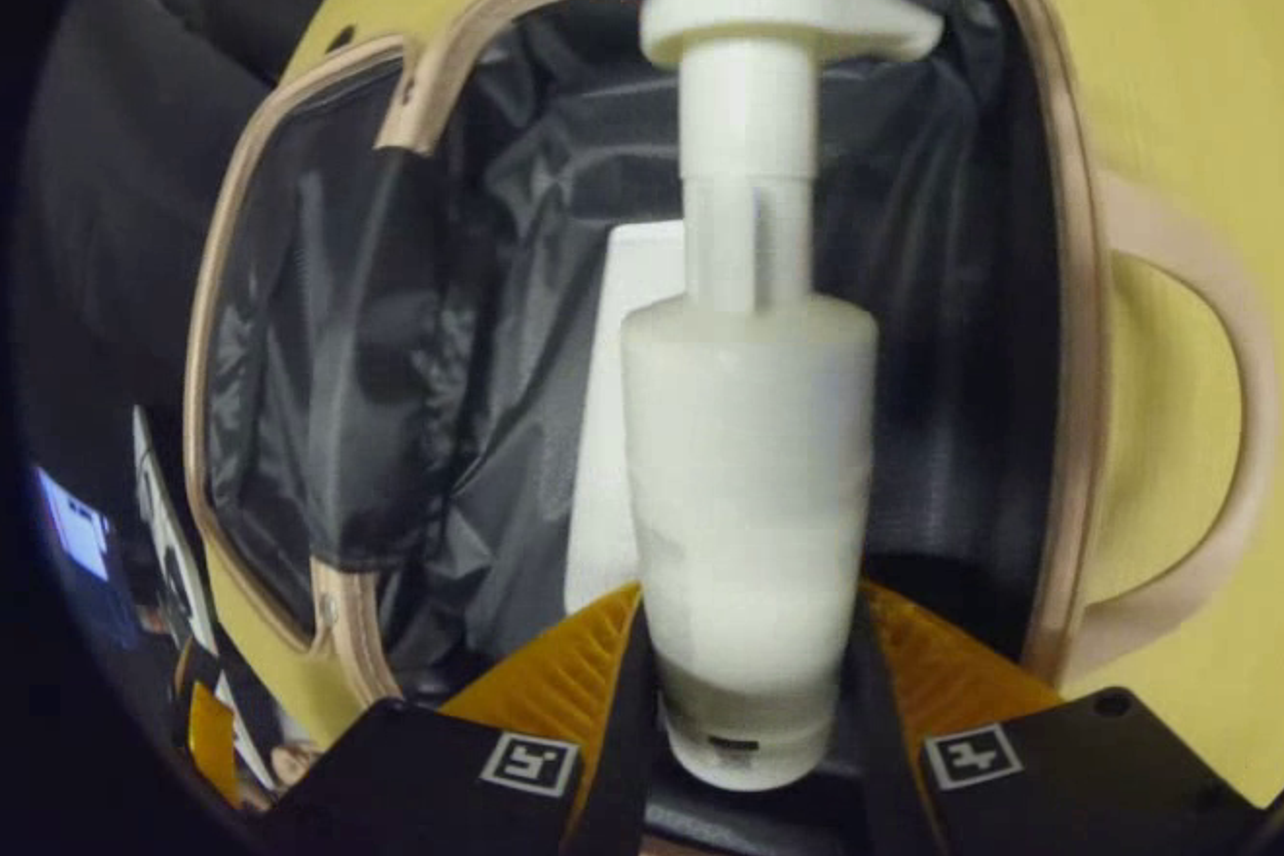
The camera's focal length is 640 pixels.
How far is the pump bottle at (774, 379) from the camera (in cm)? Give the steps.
True size: about 3.9 cm
Opposite edges: (622, 357), (874, 394)
Size in the image = sqrt((874 - 622)^2 + (394 - 357)^2) = 255 px
Distance = focal length * true size / size in the image = 640 * 3.9 / 255 = 9.8 cm
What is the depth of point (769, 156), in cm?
8.6
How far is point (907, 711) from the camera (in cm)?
8.7
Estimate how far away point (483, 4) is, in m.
0.238
